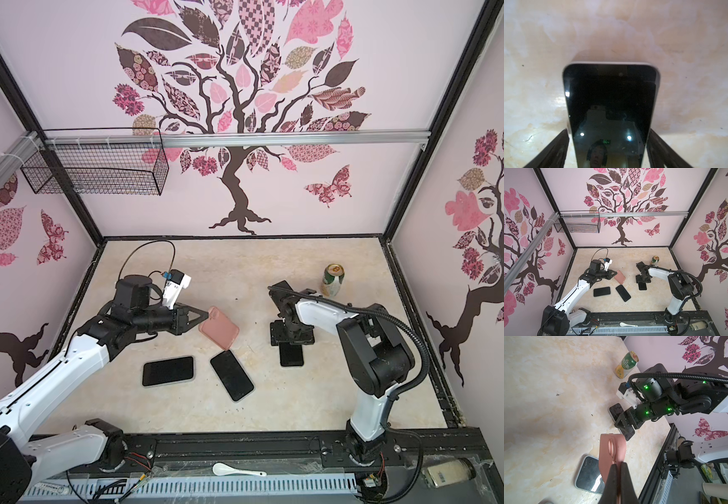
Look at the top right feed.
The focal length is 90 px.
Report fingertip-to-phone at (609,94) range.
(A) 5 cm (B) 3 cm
(A)
